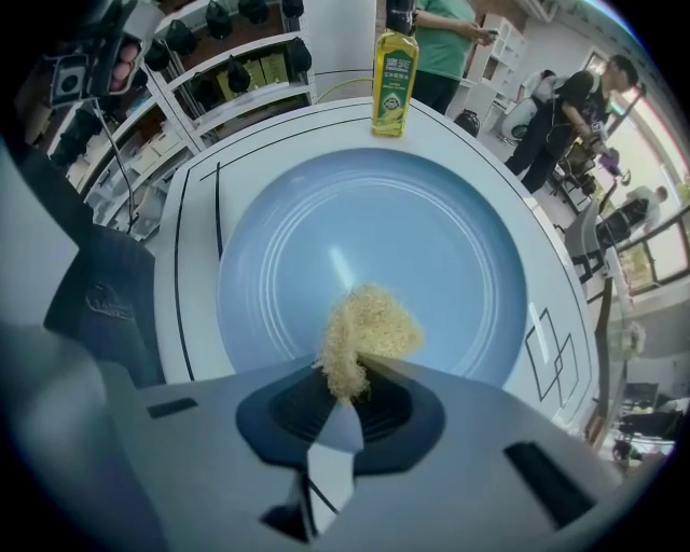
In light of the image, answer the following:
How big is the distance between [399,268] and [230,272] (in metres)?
0.143

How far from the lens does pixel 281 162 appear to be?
0.197m

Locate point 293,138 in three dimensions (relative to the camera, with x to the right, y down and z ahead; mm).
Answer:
(-83, -220, 217)

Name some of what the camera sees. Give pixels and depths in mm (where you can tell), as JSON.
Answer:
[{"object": "pale blue plate", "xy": [372, 249], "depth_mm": 143}, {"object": "yellow bottle", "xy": [394, 66]}]

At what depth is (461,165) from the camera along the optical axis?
18.8 cm

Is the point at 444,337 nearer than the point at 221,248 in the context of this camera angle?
Yes

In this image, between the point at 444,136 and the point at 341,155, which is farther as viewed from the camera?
the point at 444,136

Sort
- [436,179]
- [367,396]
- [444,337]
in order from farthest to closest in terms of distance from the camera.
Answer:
[436,179]
[444,337]
[367,396]

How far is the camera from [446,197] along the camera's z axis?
0.475 feet

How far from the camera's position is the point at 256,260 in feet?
0.436

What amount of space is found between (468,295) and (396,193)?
4.83 inches

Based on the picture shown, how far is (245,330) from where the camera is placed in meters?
0.111

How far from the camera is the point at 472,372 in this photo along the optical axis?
0.324ft

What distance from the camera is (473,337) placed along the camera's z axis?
0.110 meters

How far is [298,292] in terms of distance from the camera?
13.1 cm

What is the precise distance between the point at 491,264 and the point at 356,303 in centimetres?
13.2

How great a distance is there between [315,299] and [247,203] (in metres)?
0.151

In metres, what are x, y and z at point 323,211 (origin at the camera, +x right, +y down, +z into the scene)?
(-0.020, -0.060, 0.154)
